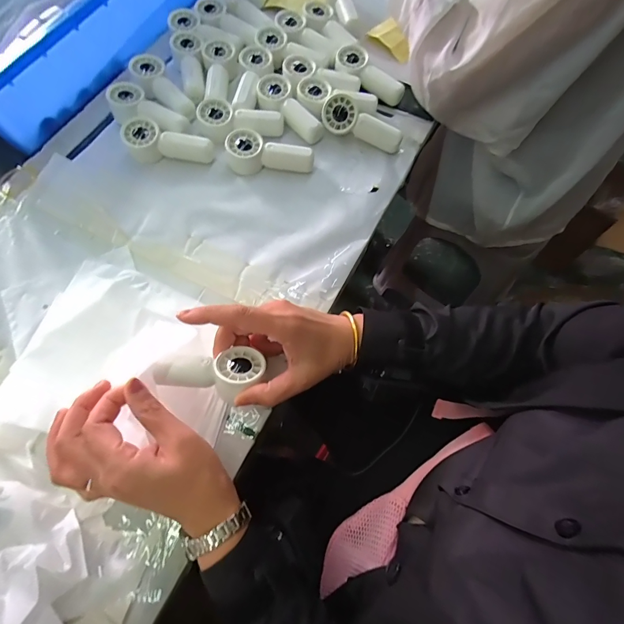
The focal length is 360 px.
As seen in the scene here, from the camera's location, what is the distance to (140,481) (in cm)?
25.7

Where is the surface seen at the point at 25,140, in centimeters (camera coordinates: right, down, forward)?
(-37.2, -22.2, 46.4)

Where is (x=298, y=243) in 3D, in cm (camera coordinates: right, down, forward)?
(-1.7, -8.4, 44.1)

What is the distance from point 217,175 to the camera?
1.532 feet

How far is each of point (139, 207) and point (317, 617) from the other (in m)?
0.462

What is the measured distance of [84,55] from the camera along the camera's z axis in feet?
1.538

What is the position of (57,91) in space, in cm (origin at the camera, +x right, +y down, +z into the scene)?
(-33.2, -28.7, 46.7)

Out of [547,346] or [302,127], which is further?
[302,127]

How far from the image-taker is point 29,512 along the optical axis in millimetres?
297

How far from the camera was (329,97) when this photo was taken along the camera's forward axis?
47.3 cm

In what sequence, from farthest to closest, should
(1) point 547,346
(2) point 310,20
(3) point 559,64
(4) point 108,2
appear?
(2) point 310,20 → (4) point 108,2 → (3) point 559,64 → (1) point 547,346

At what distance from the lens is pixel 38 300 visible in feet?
1.293

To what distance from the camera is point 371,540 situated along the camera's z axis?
0.340 metres

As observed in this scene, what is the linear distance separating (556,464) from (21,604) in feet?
1.257

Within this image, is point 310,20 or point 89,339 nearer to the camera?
point 89,339

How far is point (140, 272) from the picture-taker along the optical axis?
16.09 inches

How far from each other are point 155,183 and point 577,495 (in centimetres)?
50.3

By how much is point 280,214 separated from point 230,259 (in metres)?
0.087

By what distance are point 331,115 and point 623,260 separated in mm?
1237

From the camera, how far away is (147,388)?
0.301m

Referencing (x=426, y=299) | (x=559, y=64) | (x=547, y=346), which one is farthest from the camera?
(x=426, y=299)

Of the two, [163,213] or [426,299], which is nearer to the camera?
[163,213]

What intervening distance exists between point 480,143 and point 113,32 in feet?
1.770
